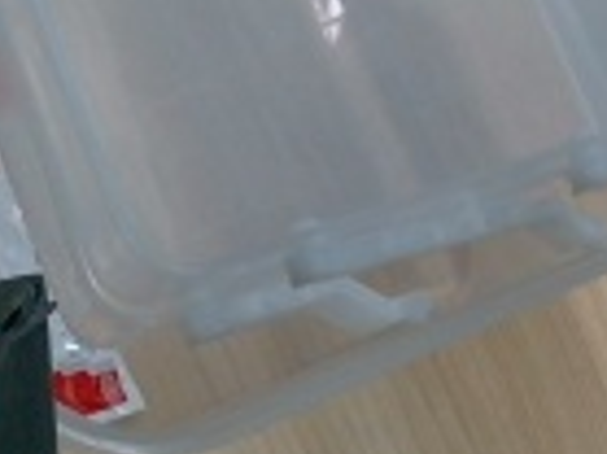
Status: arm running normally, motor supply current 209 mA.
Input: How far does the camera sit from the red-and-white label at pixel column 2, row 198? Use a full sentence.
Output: From the viewpoint of this photo, the red-and-white label at pixel column 2, row 198 is 24.9 centimeters away.
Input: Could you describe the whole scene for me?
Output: A clear plastic container fills most of the view, resting on a light wood-grain surface. At the lower left there is a small red and white piece of packaging beside a dark object at the edge of the frame.
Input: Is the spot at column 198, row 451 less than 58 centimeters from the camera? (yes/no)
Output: Yes.
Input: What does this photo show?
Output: It shows a close-up of a translucent plastic container on a pale wooden-looking surface, with a bit of red and white packaging near its corner.
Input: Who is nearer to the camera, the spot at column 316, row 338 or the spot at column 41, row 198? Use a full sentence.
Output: Looking at the spot at column 316, row 338 and the spot at column 41, row 198, the camera sits closer to the spot at column 41, row 198.
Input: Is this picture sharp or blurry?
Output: It is quite blurry, with soft edges and little fine detail.
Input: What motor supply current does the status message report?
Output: 209 mA
